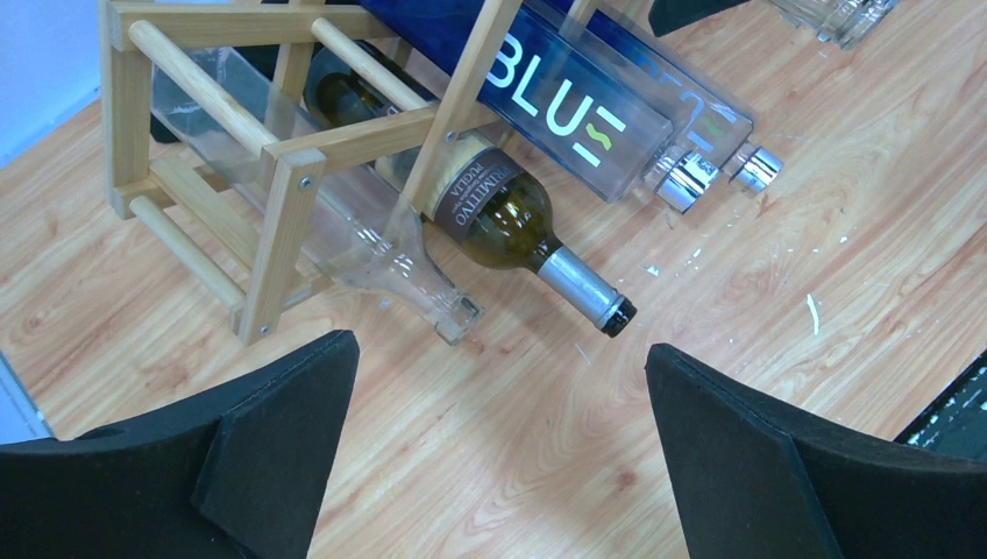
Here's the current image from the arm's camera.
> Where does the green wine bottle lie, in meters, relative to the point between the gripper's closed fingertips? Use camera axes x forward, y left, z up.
(0.183, 0.009, 0.070)
